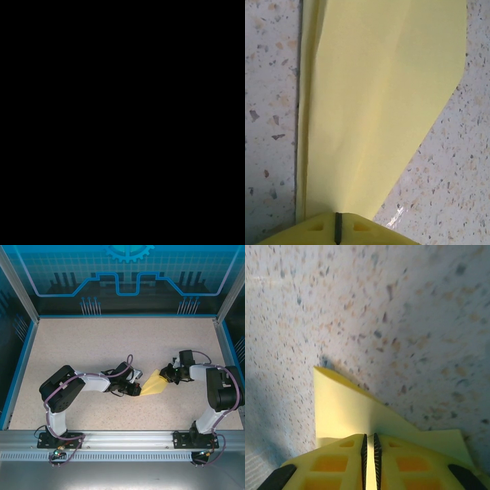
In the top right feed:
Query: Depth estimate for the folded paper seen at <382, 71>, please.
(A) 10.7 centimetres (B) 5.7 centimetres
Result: (A) 10.7 centimetres
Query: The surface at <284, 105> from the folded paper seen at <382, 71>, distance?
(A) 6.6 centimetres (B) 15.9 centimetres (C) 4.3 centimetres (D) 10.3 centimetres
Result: (C) 4.3 centimetres
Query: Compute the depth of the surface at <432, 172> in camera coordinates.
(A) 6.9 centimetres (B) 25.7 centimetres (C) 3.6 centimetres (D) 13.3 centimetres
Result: (D) 13.3 centimetres
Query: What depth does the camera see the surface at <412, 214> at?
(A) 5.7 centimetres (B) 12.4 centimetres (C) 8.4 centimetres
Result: (B) 12.4 centimetres
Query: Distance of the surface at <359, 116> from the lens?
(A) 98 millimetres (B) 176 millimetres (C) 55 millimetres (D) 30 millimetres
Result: (A) 98 millimetres
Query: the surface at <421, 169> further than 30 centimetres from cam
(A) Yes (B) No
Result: (B) No
